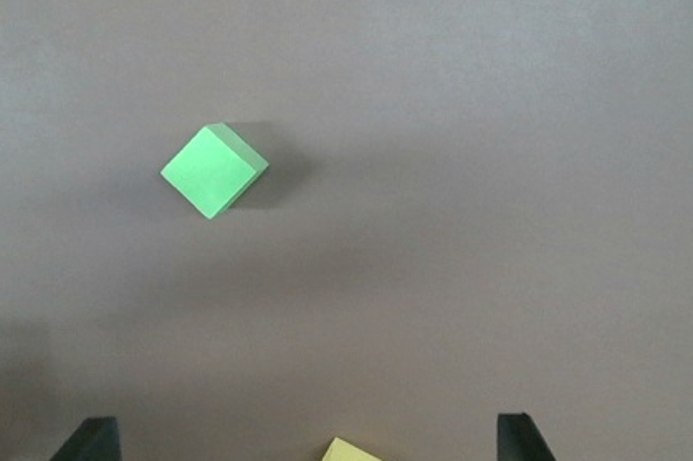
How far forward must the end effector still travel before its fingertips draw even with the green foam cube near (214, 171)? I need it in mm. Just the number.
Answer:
384
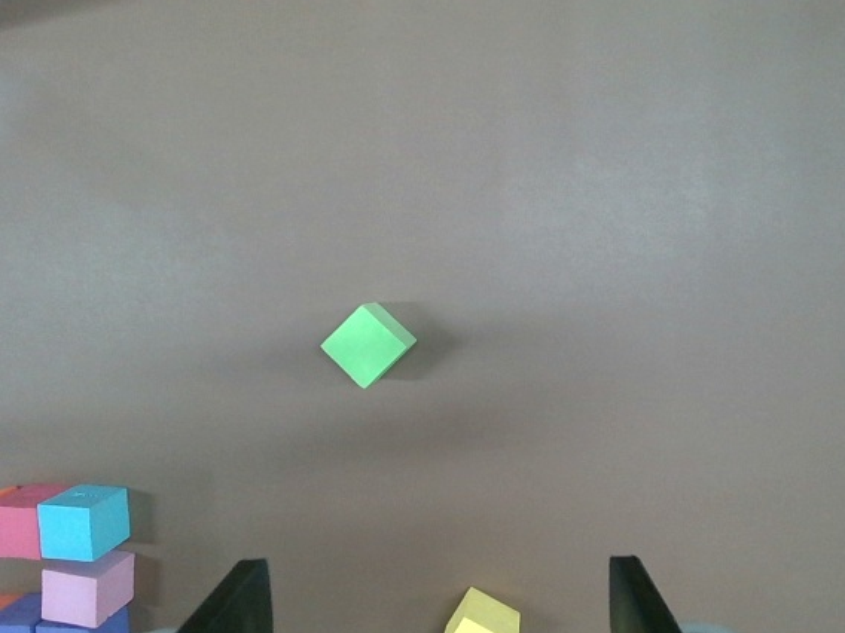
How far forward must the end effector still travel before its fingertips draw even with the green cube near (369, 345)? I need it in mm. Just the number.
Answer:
385
